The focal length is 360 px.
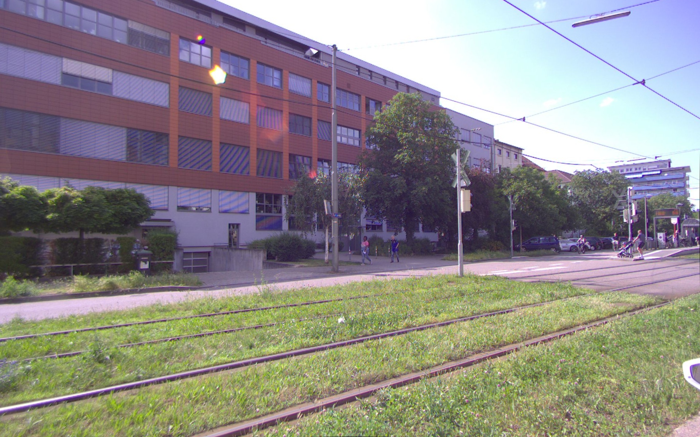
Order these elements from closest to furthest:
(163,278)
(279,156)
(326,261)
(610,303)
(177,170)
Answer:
1. (610,303)
2. (163,278)
3. (326,261)
4. (177,170)
5. (279,156)

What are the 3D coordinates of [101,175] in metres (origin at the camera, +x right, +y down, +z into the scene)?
(-19.04, -3.31, 27.23)

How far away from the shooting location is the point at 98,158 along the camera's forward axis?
27.1 meters

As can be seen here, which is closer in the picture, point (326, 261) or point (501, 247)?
point (326, 261)

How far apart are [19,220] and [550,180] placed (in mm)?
51330

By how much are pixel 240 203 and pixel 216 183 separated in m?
2.84

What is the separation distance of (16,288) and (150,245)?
5.39 m

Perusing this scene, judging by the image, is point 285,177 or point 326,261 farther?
point 285,177

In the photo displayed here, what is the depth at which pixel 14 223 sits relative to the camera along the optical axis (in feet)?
47.2

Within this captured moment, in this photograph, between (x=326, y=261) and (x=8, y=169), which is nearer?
(x=326, y=261)

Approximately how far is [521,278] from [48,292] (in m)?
14.1

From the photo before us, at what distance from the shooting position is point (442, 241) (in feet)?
119

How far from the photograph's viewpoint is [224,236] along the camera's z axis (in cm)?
3316

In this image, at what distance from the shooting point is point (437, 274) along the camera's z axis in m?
12.2

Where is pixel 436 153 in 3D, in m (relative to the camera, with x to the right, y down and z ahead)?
(8.35, -6.52, 35.79)

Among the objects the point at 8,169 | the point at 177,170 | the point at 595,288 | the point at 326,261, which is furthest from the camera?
the point at 177,170

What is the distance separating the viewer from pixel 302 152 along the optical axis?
38830 millimetres

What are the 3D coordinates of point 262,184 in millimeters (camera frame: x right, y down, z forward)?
(-8949, -3549, 35611)

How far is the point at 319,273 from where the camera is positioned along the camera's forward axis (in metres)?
15.4

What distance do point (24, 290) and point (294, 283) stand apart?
772 cm

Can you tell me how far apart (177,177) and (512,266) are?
26939 millimetres

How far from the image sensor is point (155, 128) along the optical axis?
97.3ft

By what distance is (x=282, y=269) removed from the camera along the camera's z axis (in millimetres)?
16958
